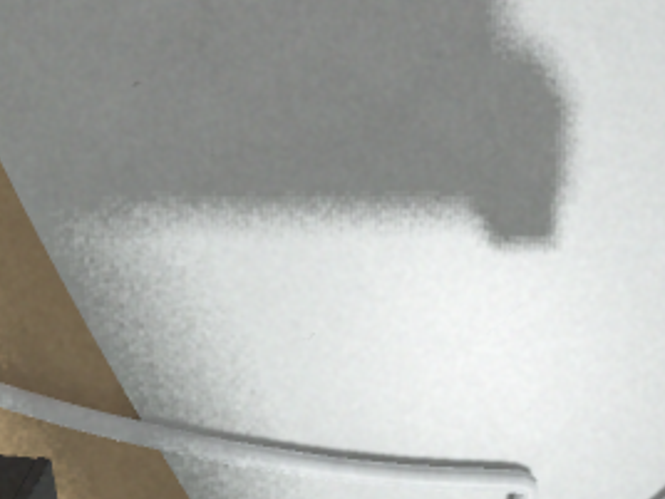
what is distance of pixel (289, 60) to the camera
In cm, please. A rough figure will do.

17cm.

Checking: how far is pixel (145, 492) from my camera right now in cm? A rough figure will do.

20cm.

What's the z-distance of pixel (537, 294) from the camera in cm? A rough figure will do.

19cm.

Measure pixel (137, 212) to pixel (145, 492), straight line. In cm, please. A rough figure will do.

8cm.

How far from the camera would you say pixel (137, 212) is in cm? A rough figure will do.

18cm.

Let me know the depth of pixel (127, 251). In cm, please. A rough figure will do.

18cm.

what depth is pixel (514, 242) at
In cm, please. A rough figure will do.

18cm.

